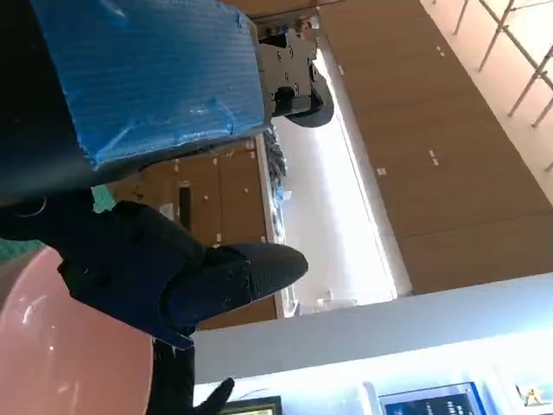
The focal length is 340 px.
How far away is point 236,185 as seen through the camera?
219.7 cm

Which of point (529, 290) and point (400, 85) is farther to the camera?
point (400, 85)

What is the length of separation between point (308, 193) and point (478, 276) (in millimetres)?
1227

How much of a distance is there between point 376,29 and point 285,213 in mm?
1673

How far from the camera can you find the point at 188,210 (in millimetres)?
2086

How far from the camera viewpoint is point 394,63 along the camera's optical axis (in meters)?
2.466

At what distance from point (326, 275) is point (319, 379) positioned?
112.9 cm

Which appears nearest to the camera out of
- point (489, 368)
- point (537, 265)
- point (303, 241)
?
point (489, 368)

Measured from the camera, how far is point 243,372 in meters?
1.006

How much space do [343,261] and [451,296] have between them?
116.9cm

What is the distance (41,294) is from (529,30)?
348.6cm

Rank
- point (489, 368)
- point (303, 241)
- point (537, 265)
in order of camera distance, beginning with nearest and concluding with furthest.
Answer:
point (489, 368) < point (537, 265) < point (303, 241)

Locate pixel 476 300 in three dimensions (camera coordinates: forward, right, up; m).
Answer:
(0.993, 0.595, -0.268)

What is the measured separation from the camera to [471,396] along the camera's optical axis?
0.953 metres

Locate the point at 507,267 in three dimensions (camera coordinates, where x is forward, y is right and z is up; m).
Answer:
(1.599, 1.107, -0.276)

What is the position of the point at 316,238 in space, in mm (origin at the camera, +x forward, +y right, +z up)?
(2295, 279, -192)

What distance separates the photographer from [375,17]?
278.4 centimetres

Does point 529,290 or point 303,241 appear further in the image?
point 303,241

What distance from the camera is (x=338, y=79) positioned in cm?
253.6

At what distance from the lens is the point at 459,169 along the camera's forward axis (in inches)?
75.71

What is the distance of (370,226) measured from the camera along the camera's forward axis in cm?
208.0

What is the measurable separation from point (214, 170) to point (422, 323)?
5.403ft
